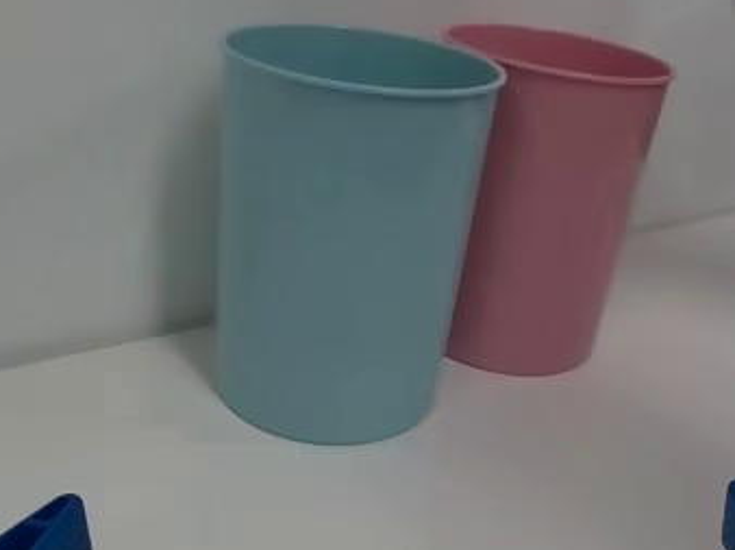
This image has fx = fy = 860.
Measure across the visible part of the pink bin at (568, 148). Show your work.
Actual span ≈ 26.1 cm
Edge pixels: (558, 31), (558, 372)
Apparent span = 372 − 31 = 341 px
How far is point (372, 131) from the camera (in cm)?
42.4
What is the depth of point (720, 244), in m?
0.891
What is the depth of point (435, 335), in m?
0.513
